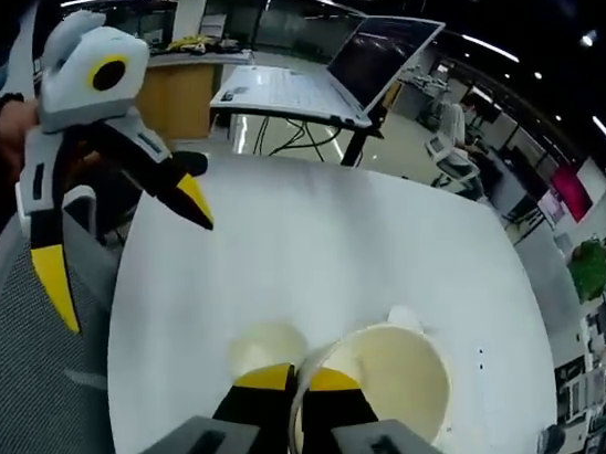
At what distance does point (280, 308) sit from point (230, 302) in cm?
6.3

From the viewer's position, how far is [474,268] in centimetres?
46.2

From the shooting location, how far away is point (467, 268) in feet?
1.474

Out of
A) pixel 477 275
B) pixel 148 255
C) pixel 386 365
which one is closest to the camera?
pixel 386 365

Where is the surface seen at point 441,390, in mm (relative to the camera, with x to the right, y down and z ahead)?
(82, 92, 91)

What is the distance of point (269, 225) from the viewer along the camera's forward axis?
0.358m

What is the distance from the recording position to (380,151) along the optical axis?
2.370 meters

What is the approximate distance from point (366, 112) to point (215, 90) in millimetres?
1513

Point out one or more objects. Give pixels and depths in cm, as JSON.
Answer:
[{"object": "held cup", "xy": [383, 382], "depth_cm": 11.7}, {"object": "table", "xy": [316, 244], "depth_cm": 36.1}]

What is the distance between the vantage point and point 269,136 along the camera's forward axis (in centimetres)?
187.3

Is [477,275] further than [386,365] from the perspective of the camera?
Yes

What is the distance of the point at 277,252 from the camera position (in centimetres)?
33.1

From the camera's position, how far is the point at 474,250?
51.3cm

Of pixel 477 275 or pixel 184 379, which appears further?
pixel 477 275

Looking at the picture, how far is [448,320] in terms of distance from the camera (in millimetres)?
338

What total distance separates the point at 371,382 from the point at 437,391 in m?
0.045

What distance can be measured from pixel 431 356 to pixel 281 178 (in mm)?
396

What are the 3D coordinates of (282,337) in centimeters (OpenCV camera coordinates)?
(-1.7, 9.2, 17.8)
